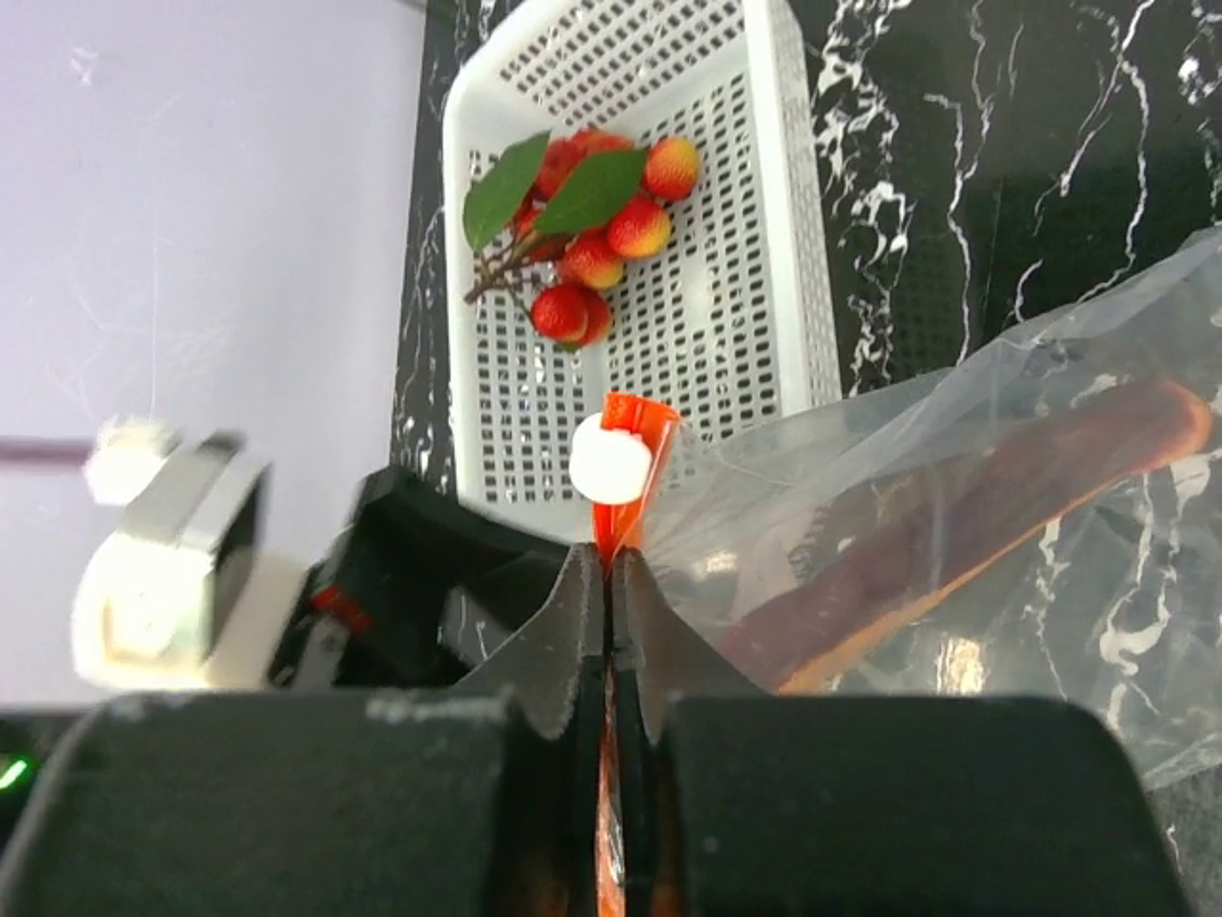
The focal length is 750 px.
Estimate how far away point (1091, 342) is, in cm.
32.4
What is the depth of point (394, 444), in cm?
78.1
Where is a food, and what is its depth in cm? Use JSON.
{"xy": [1135, 428], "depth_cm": 30.3}
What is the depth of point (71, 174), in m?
0.613
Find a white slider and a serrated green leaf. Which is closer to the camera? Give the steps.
White slider: at (608, 467), depth ≈ 13.8 cm
Serrated green leaf: at (489, 205), depth ≈ 43.5 cm
Depths: 13.8 < 43.5
Answer: white slider
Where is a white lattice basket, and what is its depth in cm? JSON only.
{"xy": [722, 335], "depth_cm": 46.6}
